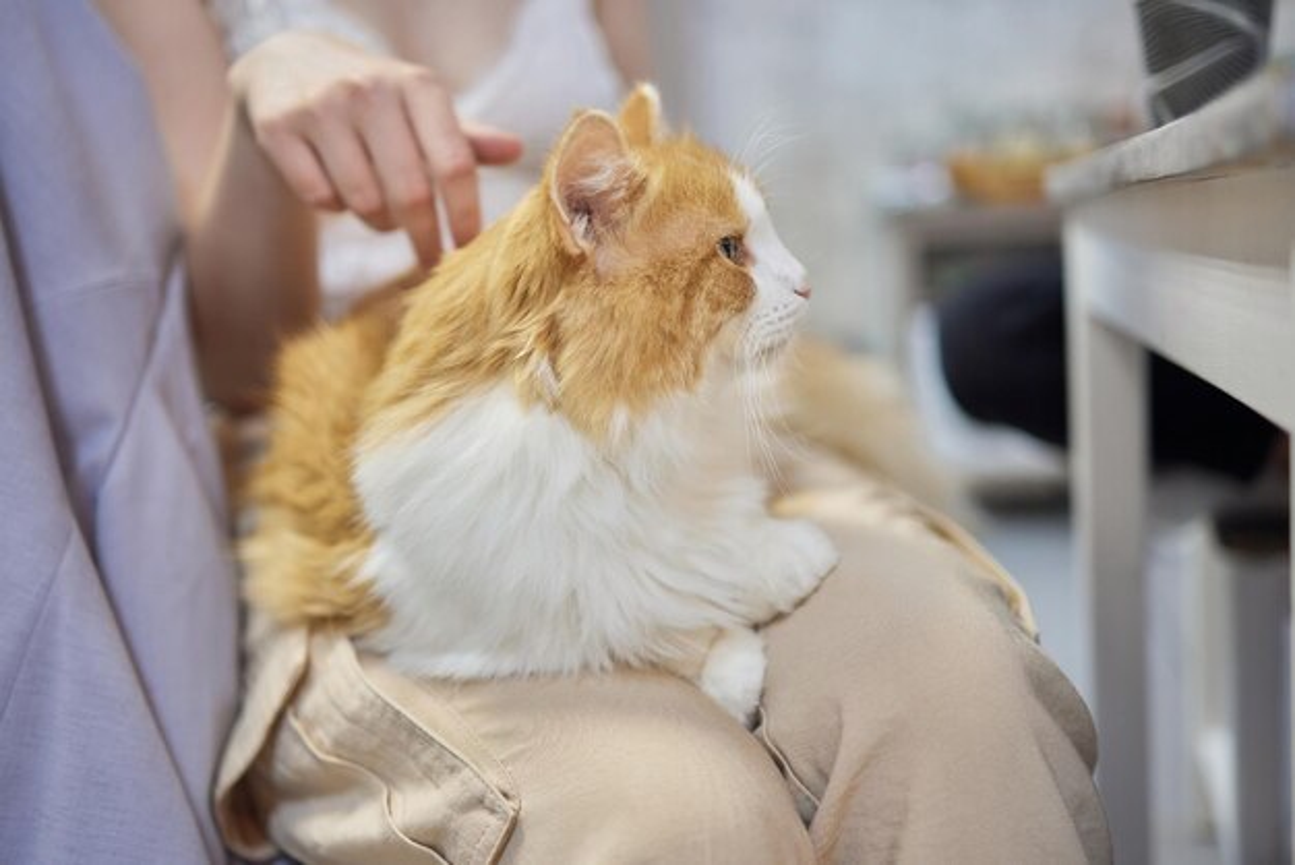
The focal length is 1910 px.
how wide would u say the orange and white cat is
=> 8 inches
